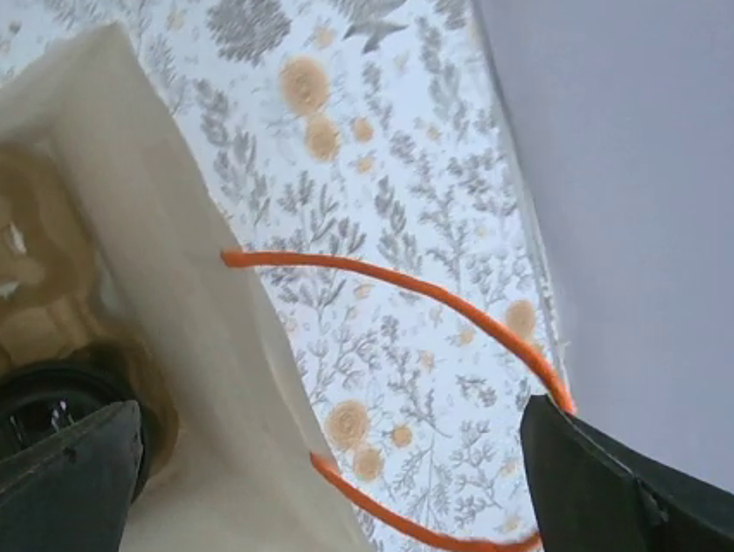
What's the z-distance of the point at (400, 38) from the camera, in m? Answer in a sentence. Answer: In this image, the depth of the point at (400, 38) is roughly 0.562 m.
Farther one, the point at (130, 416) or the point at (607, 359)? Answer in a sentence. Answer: Checking the point at (130, 416) against the point at (607, 359), the farther from the camera turns out to be the point at (607, 359).
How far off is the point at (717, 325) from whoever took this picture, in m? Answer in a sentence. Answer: The scene depth at the point at (717, 325) is 0.551 m.
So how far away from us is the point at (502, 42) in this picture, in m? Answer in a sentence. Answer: The depth of the point at (502, 42) is 0.620 m.
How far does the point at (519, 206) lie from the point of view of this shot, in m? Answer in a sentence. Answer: The distance between the lens and the point at (519, 206) is 0.636 m.
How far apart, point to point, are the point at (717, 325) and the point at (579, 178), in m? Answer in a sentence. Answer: The vector from the point at (717, 325) to the point at (579, 178) has a length of 0.167 m.
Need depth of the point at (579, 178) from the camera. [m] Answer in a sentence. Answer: From the lens, the point at (579, 178) is about 0.608 m away.
